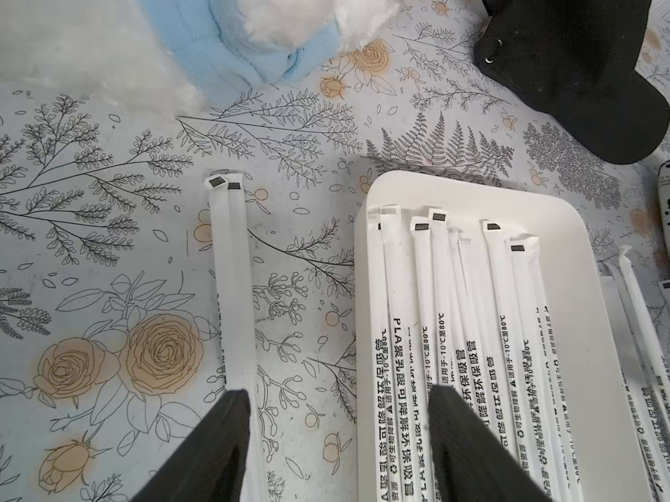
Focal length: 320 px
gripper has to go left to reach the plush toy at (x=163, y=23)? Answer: Yep.
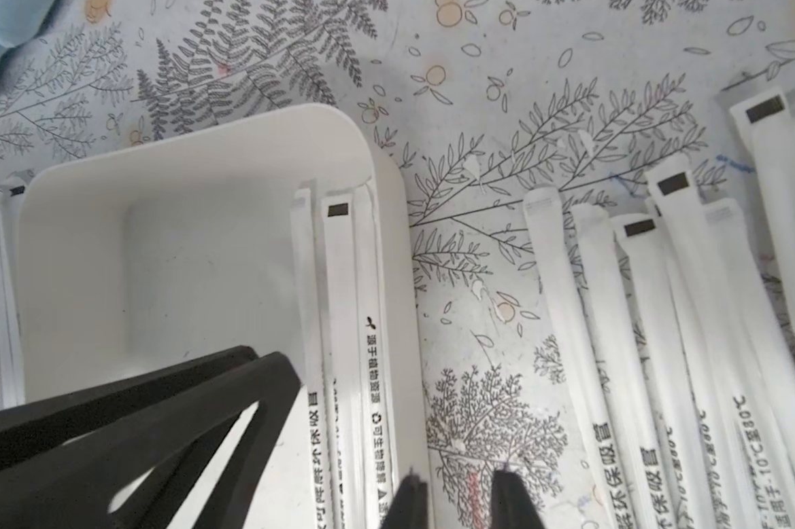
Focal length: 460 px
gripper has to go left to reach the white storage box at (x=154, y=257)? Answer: Yep.
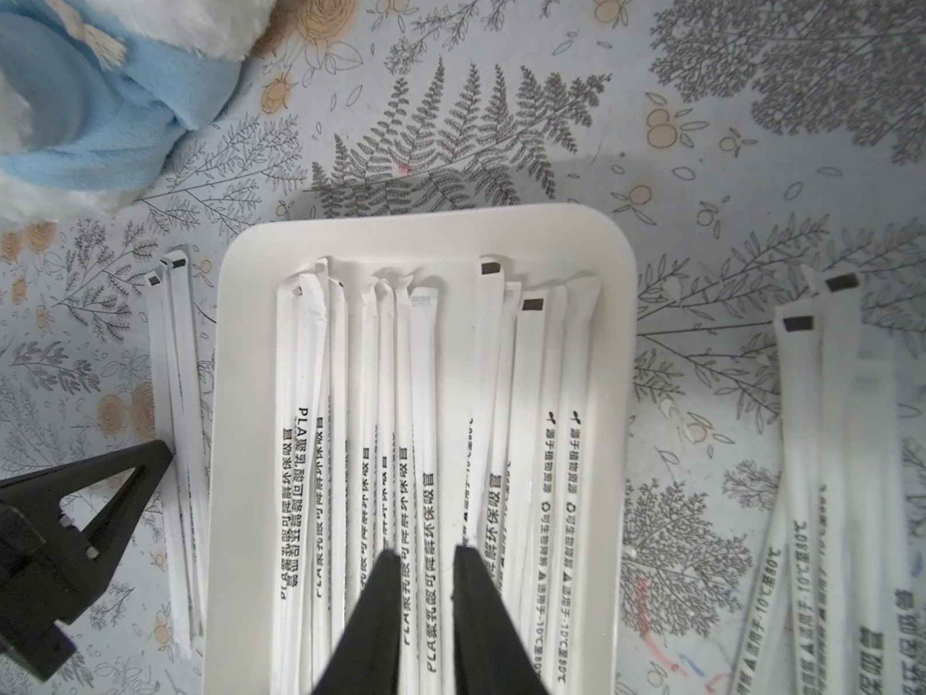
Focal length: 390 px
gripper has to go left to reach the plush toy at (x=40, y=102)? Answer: Yep.
